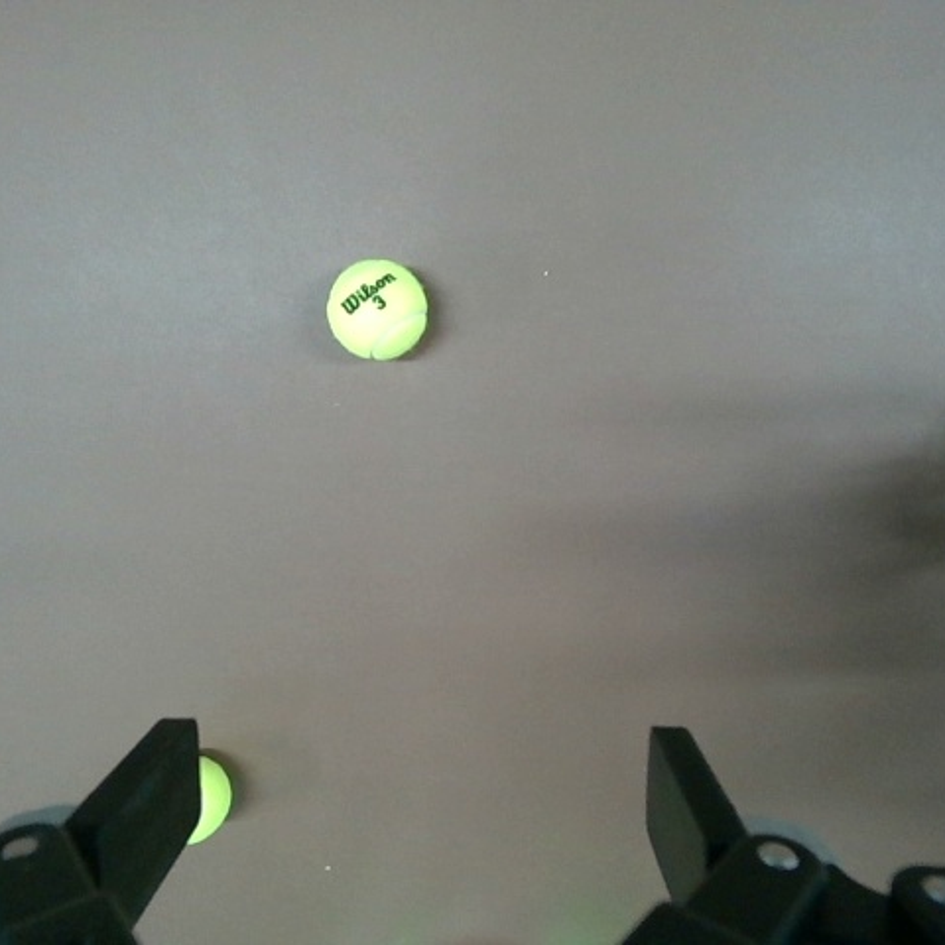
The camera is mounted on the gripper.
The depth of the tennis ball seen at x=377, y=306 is 50.4 centimeters.
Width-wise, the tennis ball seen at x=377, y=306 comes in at 6.6 centimeters.
